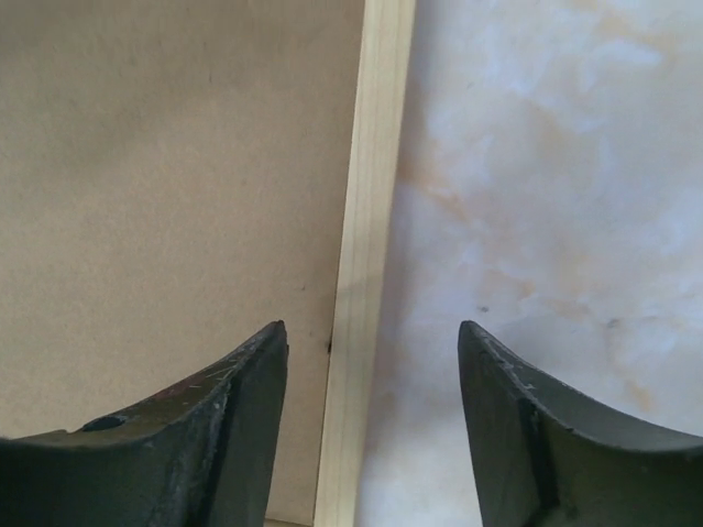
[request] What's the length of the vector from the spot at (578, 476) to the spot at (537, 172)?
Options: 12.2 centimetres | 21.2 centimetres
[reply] 12.2 centimetres
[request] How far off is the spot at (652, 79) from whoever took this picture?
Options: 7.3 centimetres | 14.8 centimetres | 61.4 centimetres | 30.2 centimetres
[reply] 14.8 centimetres
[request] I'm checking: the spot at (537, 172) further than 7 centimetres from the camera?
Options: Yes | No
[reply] Yes
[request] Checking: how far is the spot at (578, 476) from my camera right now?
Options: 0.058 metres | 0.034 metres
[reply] 0.058 metres
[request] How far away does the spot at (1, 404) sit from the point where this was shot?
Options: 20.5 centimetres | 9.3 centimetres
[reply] 20.5 centimetres
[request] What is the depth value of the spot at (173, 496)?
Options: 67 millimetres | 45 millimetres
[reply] 67 millimetres
